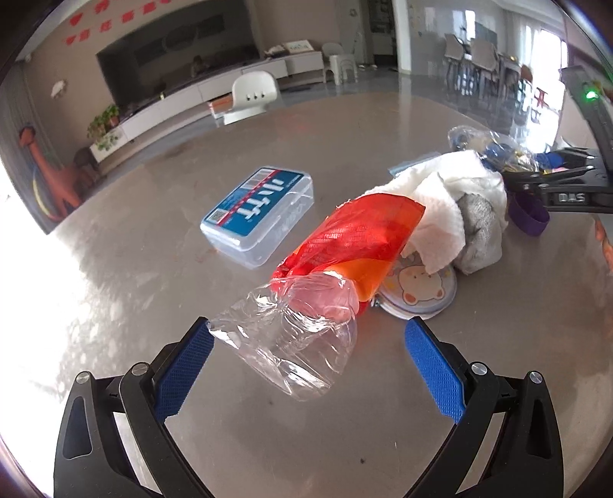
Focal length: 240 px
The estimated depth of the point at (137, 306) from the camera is 6.2 in.
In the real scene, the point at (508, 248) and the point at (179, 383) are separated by 8.9 in, point to point.
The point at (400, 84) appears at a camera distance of 81.9 in.
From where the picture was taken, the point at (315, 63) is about 79.5 in away.
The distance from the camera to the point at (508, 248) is 5.5 in.
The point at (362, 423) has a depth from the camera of 3.7 in.
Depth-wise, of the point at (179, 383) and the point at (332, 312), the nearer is the point at (179, 383).
